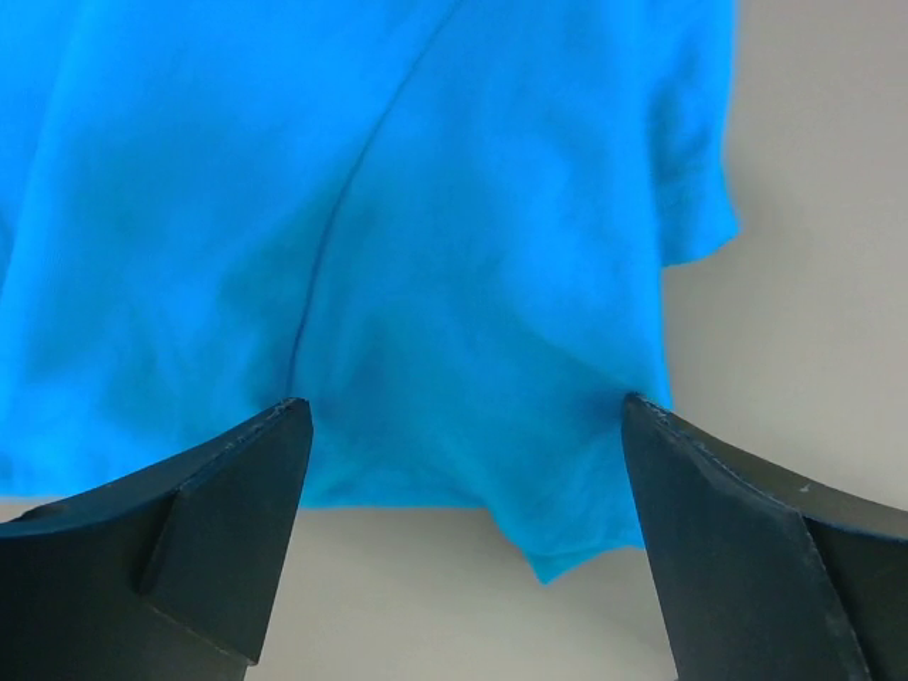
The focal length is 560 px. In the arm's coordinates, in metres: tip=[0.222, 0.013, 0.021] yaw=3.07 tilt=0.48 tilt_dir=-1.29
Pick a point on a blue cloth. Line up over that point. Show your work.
Blue cloth: at (399, 213)
Going straight down, the gripper lands at: (465, 410)
Gap right in the image ~ -0.017 m
Gap up in the image ~ 0.052 m
Image right, in the arm's axes = (cos(yaw), sin(yaw)) = (cos(3.07), sin(3.07)) = (-0.997, 0.072)
Image up, in the arm's axes = (-sin(yaw), cos(yaw)) = (-0.072, -0.997)
Move = gap right * image right + gap up * image up = -0.017 * (-0.997, 0.072) + 0.052 * (-0.072, -0.997) = (0.013, -0.053) m
New position = tip + move = (0.222, 0.013) + (0.013, -0.053) = (0.235, -0.040) m
Distance to move = sqrt(0.013**2 + (-0.053)**2) = 0.055 m
Already lined up (within 0.02 m)? 0.055 >= 0.02, so no
